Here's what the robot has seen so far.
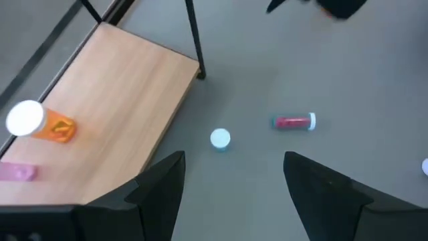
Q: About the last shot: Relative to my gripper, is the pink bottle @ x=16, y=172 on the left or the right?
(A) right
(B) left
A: B
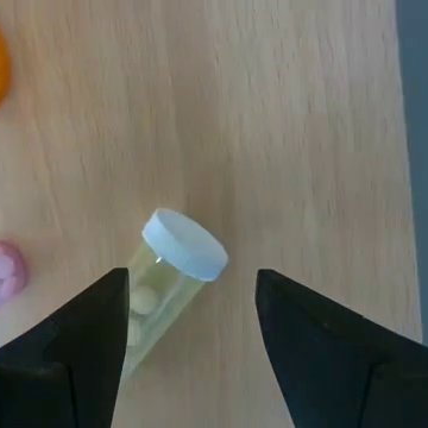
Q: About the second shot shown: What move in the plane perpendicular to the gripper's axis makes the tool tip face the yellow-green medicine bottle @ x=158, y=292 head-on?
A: 1.0 cm to the left / 1.3 cm down
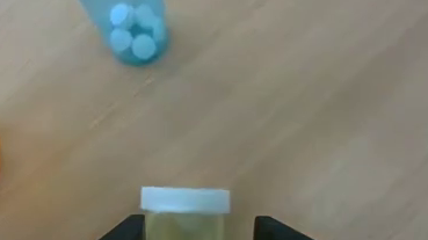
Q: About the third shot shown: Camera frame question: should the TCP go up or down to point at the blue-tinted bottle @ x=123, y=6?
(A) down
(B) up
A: B
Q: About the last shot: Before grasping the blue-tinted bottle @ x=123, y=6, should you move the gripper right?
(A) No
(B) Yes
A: A
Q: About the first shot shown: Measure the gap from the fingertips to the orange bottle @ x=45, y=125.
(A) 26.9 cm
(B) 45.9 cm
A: A
